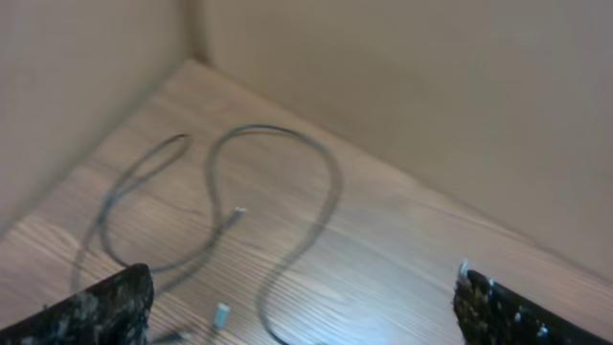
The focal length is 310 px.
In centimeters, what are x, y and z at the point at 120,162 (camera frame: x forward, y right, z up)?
(50.7, -30.7, 1.7)

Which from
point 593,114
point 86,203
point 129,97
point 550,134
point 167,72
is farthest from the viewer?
point 167,72

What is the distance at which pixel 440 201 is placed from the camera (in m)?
0.568

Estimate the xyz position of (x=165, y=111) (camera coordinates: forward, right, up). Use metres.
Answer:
(0.561, -0.258, 0.111)

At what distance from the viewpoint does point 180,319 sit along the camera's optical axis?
425mm

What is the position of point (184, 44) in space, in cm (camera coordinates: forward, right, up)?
(59.6, -23.7, 24.7)

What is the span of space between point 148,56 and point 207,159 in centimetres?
20.5

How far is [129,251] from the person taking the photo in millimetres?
451

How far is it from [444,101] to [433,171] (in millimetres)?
157

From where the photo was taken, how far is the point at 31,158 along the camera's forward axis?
1.388ft

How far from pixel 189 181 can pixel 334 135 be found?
0.274 metres

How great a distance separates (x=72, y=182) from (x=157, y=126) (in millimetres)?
156

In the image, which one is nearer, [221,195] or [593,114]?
[593,114]

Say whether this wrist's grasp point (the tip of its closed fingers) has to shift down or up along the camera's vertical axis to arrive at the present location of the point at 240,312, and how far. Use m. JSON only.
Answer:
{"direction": "down", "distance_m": 0.165}

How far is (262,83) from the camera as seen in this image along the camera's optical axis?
58.9cm

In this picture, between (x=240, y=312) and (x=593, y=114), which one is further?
(x=240, y=312)

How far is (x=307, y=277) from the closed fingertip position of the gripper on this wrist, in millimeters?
399

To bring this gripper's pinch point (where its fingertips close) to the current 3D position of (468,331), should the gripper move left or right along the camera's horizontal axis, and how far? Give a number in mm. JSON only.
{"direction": "right", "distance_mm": 47}

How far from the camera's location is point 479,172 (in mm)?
499

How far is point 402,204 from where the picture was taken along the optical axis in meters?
0.553

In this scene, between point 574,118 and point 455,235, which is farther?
point 455,235

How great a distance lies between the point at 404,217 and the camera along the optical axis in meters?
0.544

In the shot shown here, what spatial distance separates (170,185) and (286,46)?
0.951ft

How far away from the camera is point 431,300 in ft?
1.601

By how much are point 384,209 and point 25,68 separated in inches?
21.06

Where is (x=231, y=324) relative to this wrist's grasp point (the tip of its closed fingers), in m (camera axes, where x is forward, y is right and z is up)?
(0.337, -0.105, -0.177)

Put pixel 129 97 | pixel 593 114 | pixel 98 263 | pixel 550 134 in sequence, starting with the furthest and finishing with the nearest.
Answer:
pixel 129 97 → pixel 98 263 → pixel 550 134 → pixel 593 114
